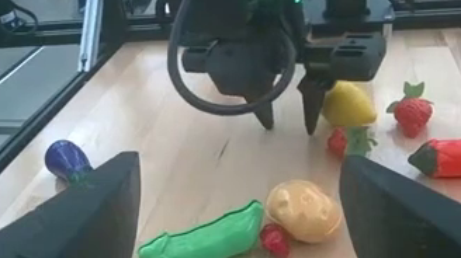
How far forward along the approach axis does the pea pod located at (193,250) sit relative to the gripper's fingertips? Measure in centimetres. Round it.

Roughly 16 cm ahead of the tips.

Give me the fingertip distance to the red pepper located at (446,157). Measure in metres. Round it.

0.31 m away.

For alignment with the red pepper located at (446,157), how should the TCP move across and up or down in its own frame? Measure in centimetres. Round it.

Go 18 cm to the right and 11 cm down.

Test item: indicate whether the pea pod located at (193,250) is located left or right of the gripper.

Pretty sure it's left.

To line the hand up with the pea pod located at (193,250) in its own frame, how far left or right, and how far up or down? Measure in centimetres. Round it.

To line the gripper up with the pea pod located at (193,250) in its own frame, it should move 2 cm to the left and 15 cm down.

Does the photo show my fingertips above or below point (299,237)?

The fingertips appear above point (299,237) in the photo.

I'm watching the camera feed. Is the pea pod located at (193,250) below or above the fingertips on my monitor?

The pea pod located at (193,250) appears below the fingertips in the picture.

